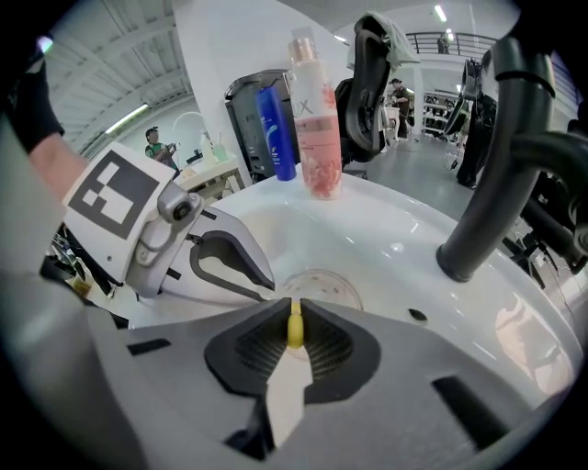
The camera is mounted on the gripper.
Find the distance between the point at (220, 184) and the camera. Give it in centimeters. 80.2
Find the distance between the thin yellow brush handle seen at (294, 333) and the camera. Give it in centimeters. 9.1
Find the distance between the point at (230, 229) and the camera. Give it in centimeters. 13.4
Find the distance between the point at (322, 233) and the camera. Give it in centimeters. 18.2
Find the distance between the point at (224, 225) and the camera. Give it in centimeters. 13.2
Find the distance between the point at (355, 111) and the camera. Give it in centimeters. 55.5
